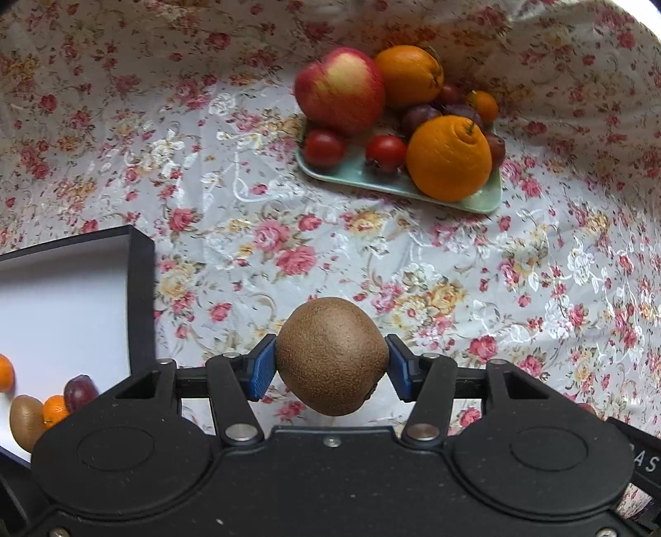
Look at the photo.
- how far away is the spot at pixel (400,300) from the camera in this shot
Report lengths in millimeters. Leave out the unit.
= 222
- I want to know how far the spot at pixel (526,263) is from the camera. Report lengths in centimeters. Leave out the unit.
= 23.3
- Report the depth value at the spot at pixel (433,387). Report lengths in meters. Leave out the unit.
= 0.079
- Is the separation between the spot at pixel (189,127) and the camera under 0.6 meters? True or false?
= true
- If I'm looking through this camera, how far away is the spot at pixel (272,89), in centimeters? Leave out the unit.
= 27.9
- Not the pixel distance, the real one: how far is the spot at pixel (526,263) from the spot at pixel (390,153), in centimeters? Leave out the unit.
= 15.1
